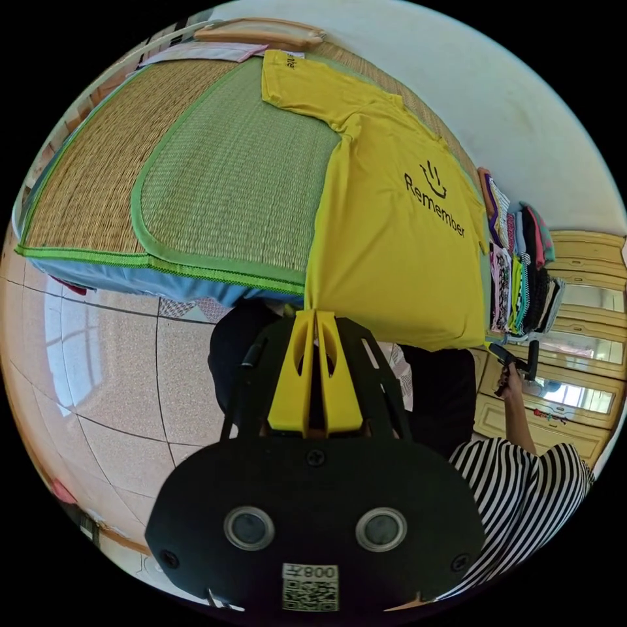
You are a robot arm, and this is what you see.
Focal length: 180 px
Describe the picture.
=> A fisheye view shows a gripper in front of a bed covered with woven matting, with a yellow T-shirt laid out on it and a person in a striped top nearby.
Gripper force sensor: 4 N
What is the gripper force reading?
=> The gripper force reading is 4 N.
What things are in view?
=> In view are a yellow T-shirt, woven matting on a bed, stacks of folded clothes, wooden cabinets, a tiled floor, a white wall, a person in a striped top and a gripper.
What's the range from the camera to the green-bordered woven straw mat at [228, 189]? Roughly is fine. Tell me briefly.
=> The green-bordered woven straw mat at [228, 189] sits 9 inches from the camera.
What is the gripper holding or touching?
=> The gripper's closed yellow fingers are at the edge of the yellow T-shirt, but it isn't clear whether they are gripping it.
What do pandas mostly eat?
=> Giant pandas mostly eat bamboo.
